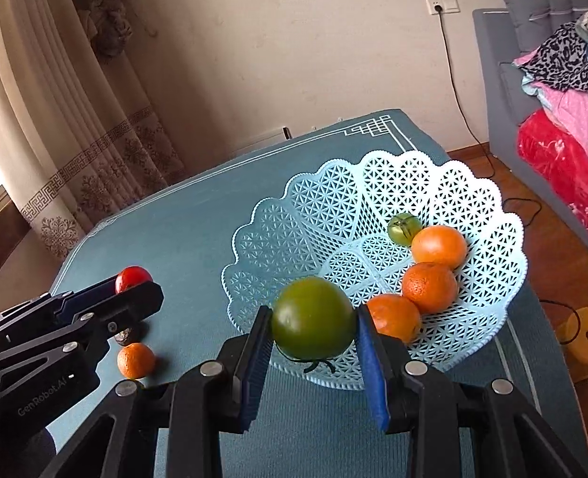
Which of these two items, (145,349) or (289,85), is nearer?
(145,349)

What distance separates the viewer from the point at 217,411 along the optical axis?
64 millimetres

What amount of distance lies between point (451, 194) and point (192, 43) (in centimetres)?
138.7

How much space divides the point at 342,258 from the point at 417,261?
6.9 cm

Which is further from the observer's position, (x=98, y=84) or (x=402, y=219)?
(x=98, y=84)

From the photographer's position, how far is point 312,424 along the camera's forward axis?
163 millimetres

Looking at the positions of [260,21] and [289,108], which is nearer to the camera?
[260,21]

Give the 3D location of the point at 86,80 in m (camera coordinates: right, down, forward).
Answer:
(-0.816, -0.607, 0.785)

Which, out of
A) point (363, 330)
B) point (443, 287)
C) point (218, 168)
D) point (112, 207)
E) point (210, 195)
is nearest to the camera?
point (363, 330)

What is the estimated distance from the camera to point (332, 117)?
1348 mm

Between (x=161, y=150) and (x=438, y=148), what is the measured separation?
1370mm

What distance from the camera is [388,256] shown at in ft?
0.773

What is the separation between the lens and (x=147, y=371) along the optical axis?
0.747 ft

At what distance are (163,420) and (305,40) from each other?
141.7 centimetres

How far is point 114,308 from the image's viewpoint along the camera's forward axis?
4.78 inches

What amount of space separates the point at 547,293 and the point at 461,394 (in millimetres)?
1095

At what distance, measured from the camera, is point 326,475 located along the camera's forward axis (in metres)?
0.135

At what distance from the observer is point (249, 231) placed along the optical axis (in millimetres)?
242

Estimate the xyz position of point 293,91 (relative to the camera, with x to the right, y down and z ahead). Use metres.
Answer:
(-0.012, -0.707, 1.265)

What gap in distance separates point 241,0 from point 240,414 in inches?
57.34

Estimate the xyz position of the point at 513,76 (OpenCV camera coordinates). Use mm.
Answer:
(1005, -766, 907)

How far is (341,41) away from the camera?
110.2cm

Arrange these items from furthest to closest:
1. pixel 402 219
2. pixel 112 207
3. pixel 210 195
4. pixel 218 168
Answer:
pixel 112 207, pixel 218 168, pixel 210 195, pixel 402 219
